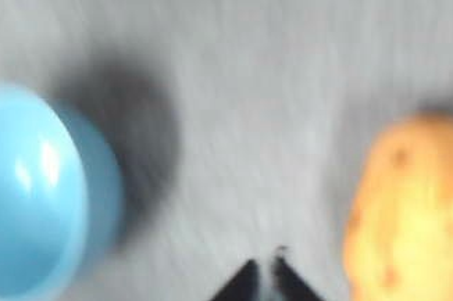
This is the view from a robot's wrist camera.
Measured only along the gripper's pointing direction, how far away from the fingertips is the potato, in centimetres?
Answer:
9.4
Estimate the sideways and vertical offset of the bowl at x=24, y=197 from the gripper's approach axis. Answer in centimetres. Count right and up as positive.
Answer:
(-15.7, -10.0)
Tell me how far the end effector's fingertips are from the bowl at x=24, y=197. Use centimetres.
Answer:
31.2
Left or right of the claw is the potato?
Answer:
right
